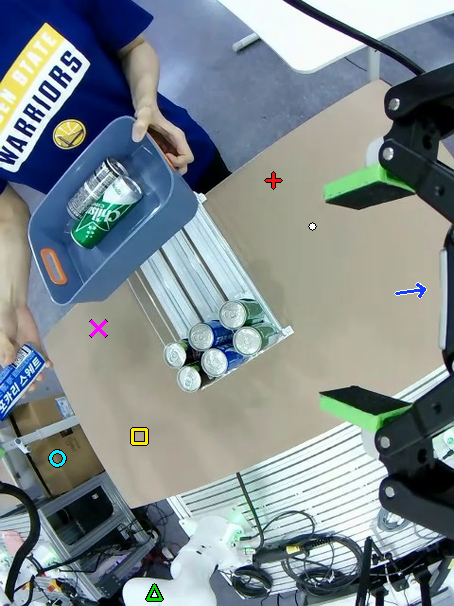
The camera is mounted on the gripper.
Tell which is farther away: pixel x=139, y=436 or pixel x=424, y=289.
Pixel x=139, y=436.

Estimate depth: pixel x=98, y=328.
~0.878 meters.

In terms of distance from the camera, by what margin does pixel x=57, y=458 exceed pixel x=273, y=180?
~0.993 meters.

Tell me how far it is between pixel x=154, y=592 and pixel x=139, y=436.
~0.418 meters.

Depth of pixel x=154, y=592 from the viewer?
~0.532 meters.

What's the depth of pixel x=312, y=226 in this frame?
~0.683 meters.

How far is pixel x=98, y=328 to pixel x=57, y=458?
~1.377 meters.

